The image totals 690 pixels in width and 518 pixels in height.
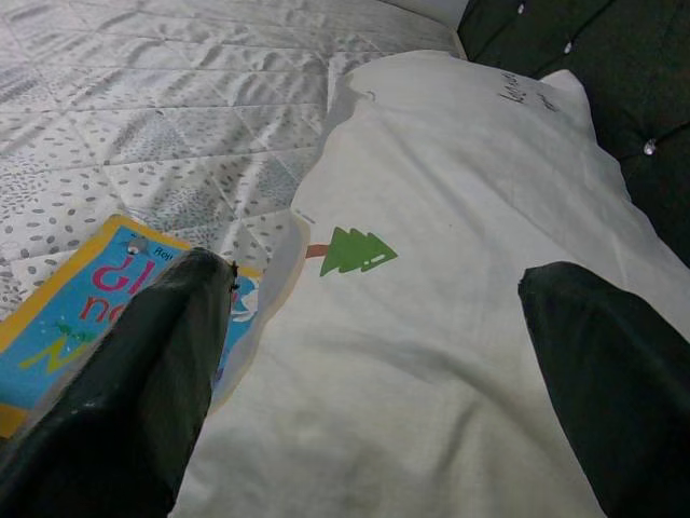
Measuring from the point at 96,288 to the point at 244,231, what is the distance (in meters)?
0.147

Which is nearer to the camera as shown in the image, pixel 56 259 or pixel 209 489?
pixel 209 489

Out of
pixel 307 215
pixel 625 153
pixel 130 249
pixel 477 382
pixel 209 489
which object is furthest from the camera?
pixel 625 153

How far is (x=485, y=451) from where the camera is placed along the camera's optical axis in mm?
205

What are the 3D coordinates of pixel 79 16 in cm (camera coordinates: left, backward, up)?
(39.2, -63.5, 34.6)

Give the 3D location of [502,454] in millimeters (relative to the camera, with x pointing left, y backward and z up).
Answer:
(-72, -204, -93)

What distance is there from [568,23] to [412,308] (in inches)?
25.68

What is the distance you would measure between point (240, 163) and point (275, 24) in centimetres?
49.9

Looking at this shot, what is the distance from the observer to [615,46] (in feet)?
1.804

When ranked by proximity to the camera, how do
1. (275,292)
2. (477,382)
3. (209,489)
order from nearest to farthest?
(477,382) → (209,489) → (275,292)

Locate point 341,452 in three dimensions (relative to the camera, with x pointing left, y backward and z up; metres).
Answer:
(0.004, -0.216, -0.097)

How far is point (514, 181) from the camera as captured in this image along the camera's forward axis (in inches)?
11.88

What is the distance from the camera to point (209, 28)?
2.482 feet

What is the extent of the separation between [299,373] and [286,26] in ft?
2.747

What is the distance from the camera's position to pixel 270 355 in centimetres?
24.4

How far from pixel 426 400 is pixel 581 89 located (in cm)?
51.1

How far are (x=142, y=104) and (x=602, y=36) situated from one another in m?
0.599

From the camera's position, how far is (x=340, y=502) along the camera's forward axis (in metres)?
0.218

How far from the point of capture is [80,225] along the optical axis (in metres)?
0.375

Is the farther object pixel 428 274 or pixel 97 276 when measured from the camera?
pixel 97 276

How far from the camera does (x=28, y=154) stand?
41.1 cm

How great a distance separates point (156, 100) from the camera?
21.44 inches

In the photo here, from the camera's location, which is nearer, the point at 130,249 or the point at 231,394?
the point at 231,394
